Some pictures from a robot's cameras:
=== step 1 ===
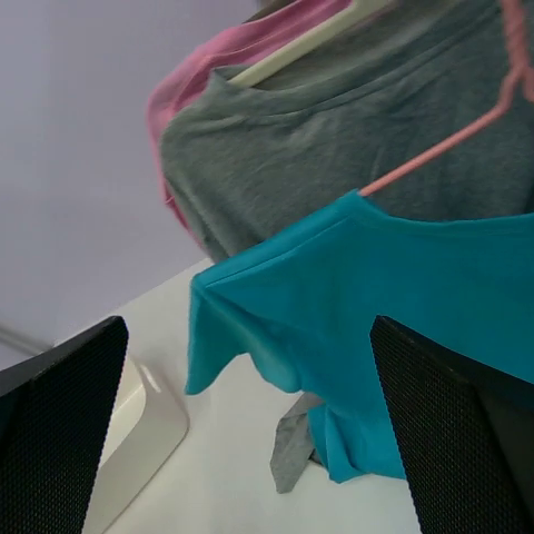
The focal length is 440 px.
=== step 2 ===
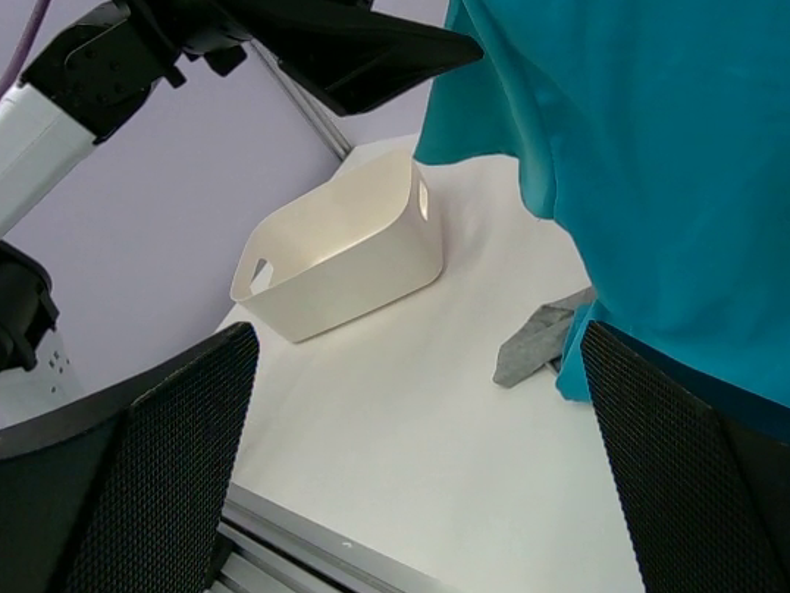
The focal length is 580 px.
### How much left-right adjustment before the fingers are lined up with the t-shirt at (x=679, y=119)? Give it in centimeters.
right 12.3 centimeters

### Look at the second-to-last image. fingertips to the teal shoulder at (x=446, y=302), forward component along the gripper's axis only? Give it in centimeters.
8.4 centimeters

